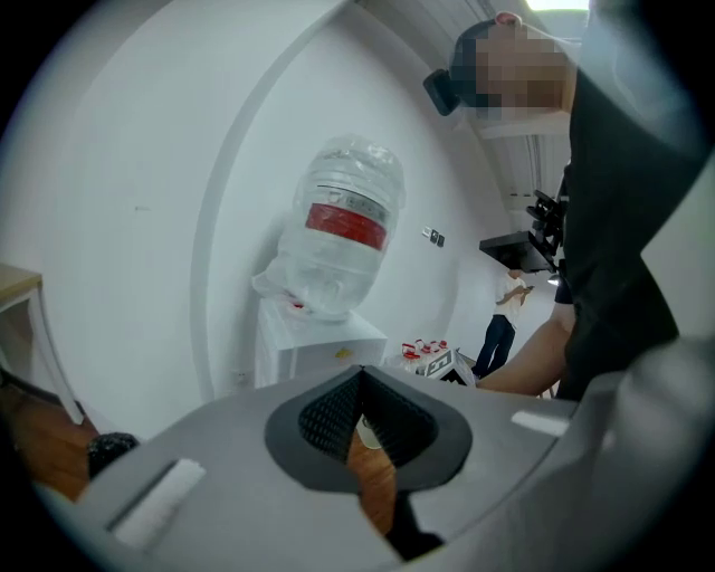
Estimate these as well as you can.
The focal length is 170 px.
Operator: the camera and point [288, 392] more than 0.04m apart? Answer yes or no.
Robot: yes
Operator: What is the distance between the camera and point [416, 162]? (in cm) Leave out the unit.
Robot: 94.8
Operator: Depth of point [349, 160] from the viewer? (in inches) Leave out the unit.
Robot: 13.5
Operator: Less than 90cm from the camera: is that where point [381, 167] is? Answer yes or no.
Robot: yes
